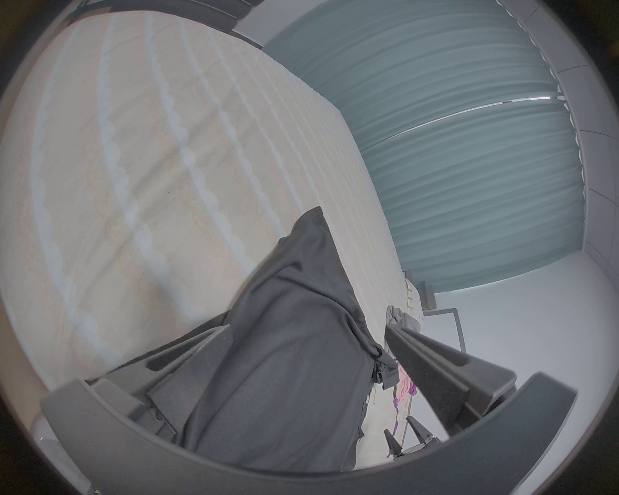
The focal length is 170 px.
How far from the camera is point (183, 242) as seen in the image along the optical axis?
12.9 centimetres

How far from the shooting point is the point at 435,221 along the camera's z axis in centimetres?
129.7

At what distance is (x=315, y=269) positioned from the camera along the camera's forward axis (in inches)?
10.36

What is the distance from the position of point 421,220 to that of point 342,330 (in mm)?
1494

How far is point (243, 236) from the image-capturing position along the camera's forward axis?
0.183 metres

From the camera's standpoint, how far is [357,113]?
1166mm

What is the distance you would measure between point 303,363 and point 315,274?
132 mm

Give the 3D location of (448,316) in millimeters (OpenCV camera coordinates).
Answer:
(1323, 651, 1220)

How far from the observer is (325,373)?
23.2 centimetres

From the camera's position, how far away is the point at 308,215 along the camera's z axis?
0.953ft

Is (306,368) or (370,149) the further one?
(370,149)

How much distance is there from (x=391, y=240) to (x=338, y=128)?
837 millimetres

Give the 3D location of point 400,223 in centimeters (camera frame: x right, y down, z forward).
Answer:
(86.6, -23.3, 145.8)

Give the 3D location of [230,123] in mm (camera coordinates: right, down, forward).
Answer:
(-113, -178, 192)

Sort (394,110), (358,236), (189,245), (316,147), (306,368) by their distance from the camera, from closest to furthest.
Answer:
1. (189,245)
2. (306,368)
3. (316,147)
4. (358,236)
5. (394,110)

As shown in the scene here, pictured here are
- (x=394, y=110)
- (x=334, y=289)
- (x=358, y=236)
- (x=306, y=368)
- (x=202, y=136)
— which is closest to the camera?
(x=202, y=136)

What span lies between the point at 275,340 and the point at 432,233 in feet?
5.588

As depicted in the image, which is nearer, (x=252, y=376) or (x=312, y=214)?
(x=252, y=376)

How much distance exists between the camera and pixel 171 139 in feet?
0.407

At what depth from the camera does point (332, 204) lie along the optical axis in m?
0.401

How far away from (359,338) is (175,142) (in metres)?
0.459

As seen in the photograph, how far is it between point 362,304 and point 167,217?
0.436m
